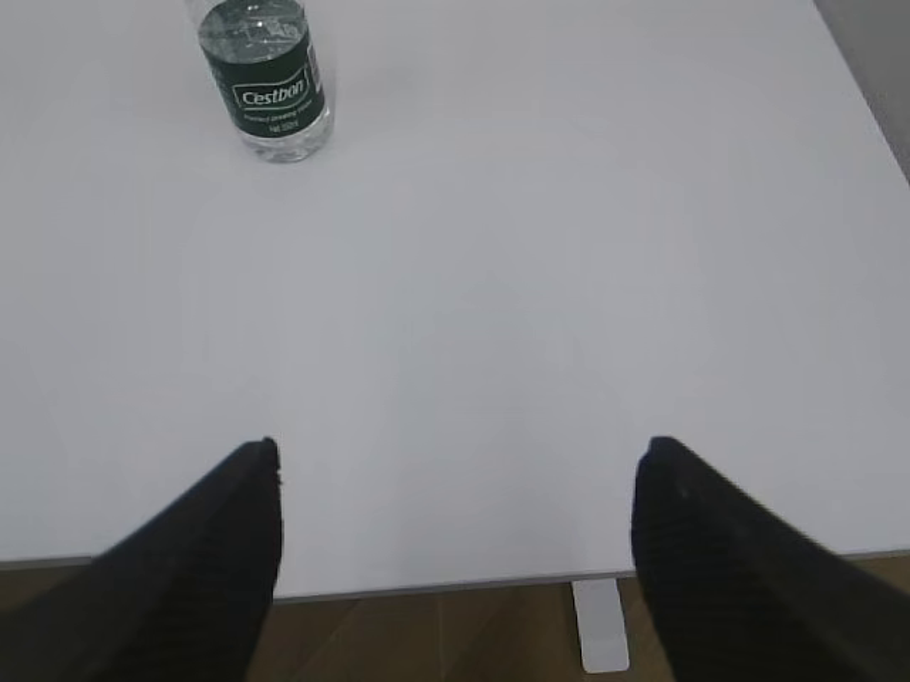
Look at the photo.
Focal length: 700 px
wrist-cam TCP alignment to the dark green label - 9.3 centimeters to the left, 2.2 centimeters up
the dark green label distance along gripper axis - 30.6 centimeters
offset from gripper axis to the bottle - 9.6 centimeters to the left, 5.2 centimeters up
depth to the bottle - 36.2 centimeters
